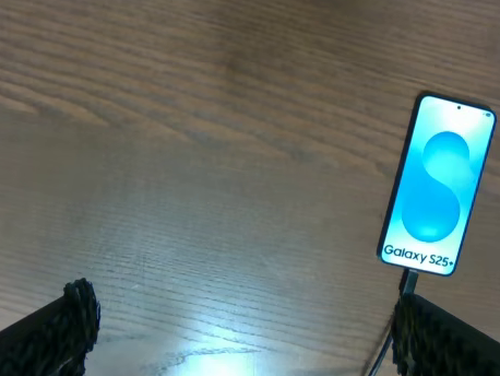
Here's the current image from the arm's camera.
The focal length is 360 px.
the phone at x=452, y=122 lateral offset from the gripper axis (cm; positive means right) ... 19
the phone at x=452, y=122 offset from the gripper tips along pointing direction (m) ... 0.24
